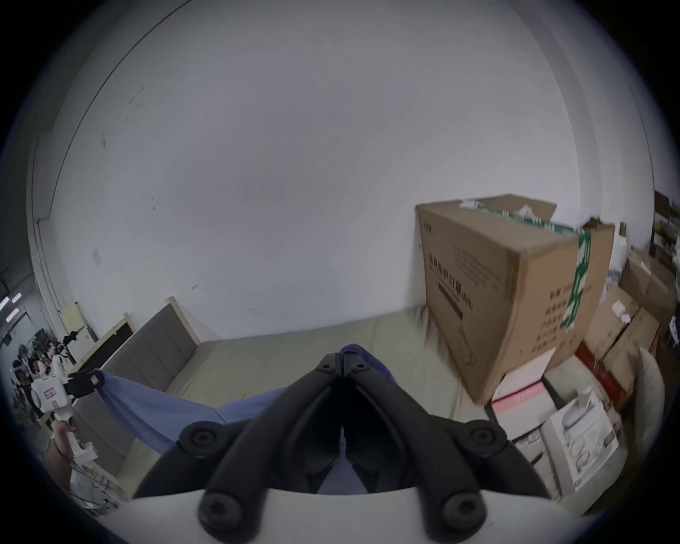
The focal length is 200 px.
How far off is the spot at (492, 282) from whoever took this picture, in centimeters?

The depth is 36.3 centimeters.

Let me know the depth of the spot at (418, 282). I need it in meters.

0.950 meters, roughly.

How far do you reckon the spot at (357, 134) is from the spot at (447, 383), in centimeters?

Close to 99.8 centimeters.

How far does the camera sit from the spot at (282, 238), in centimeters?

Roughly 87.7 centimeters from the viewpoint.

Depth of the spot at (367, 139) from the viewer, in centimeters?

70.1 centimeters.

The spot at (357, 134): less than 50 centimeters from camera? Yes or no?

no

